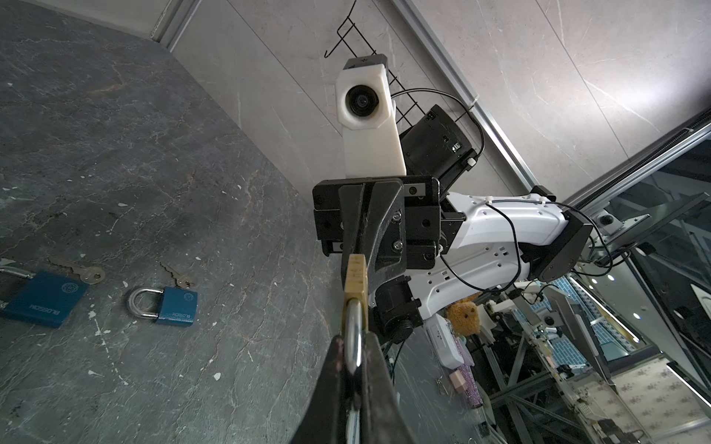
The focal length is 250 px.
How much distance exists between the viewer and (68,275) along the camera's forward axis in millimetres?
232

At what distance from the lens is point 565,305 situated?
636 millimetres

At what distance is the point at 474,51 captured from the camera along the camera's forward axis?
1.903 feet

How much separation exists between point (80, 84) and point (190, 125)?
0.16 metres

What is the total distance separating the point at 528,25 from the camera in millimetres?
552

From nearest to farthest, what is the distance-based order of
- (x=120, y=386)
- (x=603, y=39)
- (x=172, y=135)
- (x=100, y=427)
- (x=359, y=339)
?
(x=359, y=339) < (x=100, y=427) < (x=120, y=386) < (x=172, y=135) < (x=603, y=39)

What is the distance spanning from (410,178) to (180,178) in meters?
0.39

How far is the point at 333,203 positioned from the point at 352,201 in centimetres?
3.3

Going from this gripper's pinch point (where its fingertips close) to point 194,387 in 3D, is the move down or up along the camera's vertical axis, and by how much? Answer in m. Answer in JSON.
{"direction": "down", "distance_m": 0.119}

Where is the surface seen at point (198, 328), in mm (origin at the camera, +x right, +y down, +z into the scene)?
(-183, 129, 290)

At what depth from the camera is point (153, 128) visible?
420 millimetres

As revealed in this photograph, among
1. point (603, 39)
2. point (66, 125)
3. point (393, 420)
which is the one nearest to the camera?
point (393, 420)

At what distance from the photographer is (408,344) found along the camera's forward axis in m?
0.64

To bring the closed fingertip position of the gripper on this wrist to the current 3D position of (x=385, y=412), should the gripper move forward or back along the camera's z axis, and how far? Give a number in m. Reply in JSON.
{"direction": "back", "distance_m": 0.032}

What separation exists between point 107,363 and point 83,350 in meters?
0.02

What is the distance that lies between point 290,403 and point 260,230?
0.883ft

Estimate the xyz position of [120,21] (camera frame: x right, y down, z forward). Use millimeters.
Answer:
(-502, -378, 530)

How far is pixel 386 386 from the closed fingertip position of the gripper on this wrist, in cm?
2.5

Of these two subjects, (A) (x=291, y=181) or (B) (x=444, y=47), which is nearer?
(B) (x=444, y=47)

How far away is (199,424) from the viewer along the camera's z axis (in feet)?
0.79

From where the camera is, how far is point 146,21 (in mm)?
576

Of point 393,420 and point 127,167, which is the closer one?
point 393,420

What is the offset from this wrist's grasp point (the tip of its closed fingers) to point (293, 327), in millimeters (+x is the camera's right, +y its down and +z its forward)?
(-98, 124, 302)

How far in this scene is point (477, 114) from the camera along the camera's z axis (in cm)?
60.2

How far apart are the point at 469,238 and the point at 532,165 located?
46.6cm

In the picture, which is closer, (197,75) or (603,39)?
(603,39)

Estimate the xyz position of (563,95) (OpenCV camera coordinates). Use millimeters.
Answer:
(496, -254, 589)
